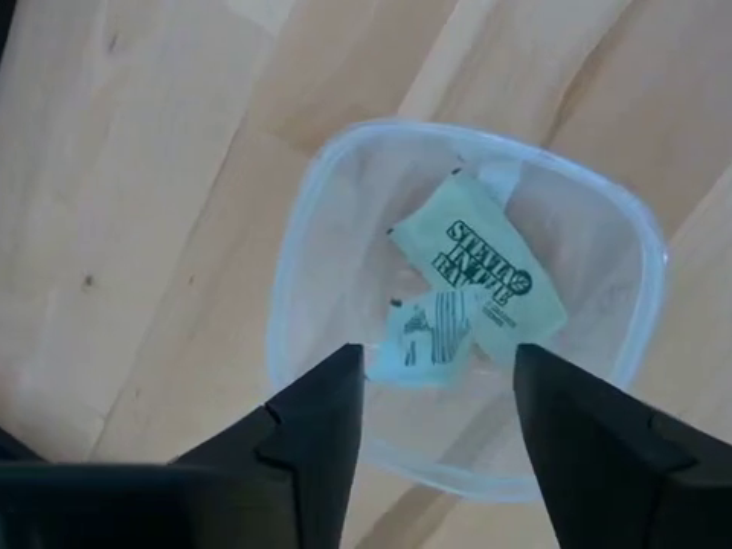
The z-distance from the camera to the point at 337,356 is 9.8 centimeters.
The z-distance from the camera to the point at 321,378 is 8.5 centimeters.
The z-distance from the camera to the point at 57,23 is 19.2 centimeters.
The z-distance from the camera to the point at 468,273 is 15.9 centimeters.
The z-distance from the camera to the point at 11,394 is 23.5 centimeters.
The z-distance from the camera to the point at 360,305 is 18.0 centimeters.
